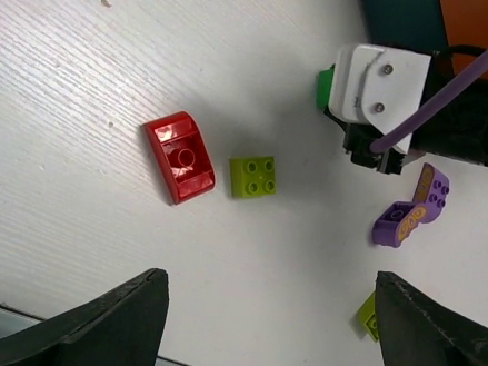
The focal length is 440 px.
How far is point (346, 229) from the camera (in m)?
0.440
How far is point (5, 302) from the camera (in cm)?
27.8
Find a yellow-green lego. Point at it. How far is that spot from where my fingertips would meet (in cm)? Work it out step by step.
Where the fingertips would meet: at (269, 280), depth ~ 14.9 cm
Yellow-green lego: at (255, 171), depth ~ 34.9 cm
Forward = object depth - fingertip depth = 34.9 - 14.9 = 20.0 cm
Right of the fingertips ~ -1.9 cm
Down from the fingertips ~ -6.4 cm
Distance = sqrt(forward**2 + right**2 + down**2) = sqrt(20.0**2 + (-1.9)**2 + (-6.4)**2) = 21.1 cm
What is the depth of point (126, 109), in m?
0.307
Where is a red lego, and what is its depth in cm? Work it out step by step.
Pixel: (173, 135)
Edges: (166, 116), (197, 195)
Size in pixels = sqrt((197 - 166)**2 + (195 - 116)**2) = 85 px
True size ~ 6.0 cm
Distance from the camera = focal length * true size / size in pixels = 440 * 6.0 / 85 = 31.1 cm
